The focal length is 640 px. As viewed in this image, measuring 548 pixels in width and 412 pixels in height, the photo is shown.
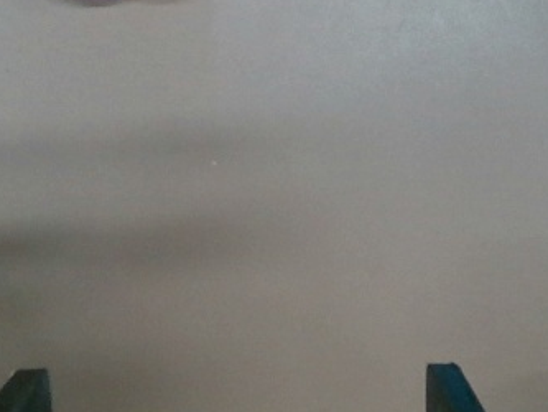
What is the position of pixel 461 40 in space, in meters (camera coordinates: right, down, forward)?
(0.167, -0.147, 0.551)

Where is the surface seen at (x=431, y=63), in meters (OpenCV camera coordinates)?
(0.141, -0.127, 0.557)

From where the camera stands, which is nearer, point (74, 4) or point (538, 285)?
point (74, 4)

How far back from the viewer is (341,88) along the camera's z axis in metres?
0.565

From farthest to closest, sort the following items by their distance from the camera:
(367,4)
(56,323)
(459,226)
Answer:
(56,323), (459,226), (367,4)

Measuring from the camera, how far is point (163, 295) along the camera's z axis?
0.617 metres

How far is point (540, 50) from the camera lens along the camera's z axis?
1.804 feet

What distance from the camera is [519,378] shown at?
621mm

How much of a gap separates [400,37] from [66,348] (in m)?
0.432

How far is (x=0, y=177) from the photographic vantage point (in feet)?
1.961

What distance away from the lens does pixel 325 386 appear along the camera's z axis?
631 millimetres

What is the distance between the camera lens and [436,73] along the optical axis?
0.559 metres

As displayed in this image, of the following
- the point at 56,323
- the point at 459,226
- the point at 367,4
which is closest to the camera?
the point at 367,4

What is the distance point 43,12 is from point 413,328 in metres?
0.450

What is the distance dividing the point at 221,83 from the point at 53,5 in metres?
0.167

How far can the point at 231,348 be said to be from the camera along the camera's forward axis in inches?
24.65

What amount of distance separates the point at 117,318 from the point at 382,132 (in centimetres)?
30.7

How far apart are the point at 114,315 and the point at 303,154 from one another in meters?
0.239

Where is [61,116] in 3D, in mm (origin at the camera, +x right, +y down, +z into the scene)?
(-195, -83, 582)

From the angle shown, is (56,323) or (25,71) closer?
(25,71)

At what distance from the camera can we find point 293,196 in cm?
59.0

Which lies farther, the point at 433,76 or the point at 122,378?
the point at 122,378

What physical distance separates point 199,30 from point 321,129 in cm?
14.1
